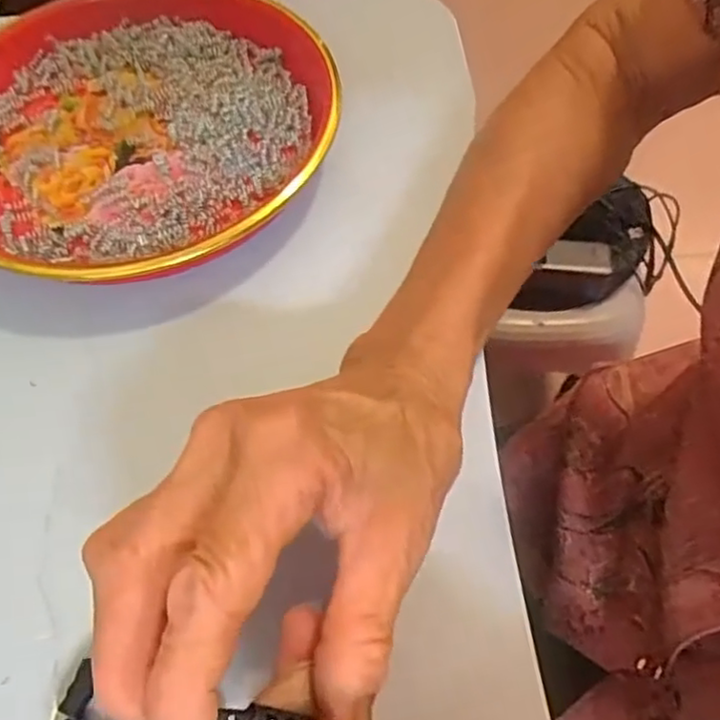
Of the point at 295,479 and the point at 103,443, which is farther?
the point at 103,443

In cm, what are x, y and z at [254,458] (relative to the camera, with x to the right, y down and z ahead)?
(-2.7, 2.5, 16.6)

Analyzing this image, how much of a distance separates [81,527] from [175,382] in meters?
0.072

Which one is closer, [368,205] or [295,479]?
[295,479]

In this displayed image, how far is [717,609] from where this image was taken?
0.289 meters

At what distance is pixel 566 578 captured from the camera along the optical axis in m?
0.342

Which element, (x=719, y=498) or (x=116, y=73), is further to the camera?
(x=116, y=73)

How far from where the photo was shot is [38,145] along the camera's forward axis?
355 mm

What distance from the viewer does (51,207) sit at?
33.1 centimetres

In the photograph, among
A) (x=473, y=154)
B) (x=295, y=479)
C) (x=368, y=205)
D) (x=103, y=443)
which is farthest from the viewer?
(x=368, y=205)

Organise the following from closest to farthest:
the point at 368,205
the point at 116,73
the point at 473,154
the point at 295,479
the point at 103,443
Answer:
the point at 295,479, the point at 103,443, the point at 473,154, the point at 368,205, the point at 116,73

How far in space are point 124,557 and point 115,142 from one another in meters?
0.271

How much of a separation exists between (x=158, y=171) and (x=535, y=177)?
0.631 ft

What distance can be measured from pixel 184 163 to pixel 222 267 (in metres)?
0.074

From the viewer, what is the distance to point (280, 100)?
36.1 centimetres

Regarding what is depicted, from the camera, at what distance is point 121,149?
35.2cm

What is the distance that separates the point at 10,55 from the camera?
0.376m

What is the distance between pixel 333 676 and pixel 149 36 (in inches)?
14.96

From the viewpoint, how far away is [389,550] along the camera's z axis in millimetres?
182

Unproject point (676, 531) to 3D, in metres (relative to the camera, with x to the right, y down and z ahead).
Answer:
(0.145, 0.079, 0.311)

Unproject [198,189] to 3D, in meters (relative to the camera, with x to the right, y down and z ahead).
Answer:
(-0.084, -0.088, 0.332)

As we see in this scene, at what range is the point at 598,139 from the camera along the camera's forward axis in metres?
0.299

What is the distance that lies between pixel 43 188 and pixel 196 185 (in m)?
0.084
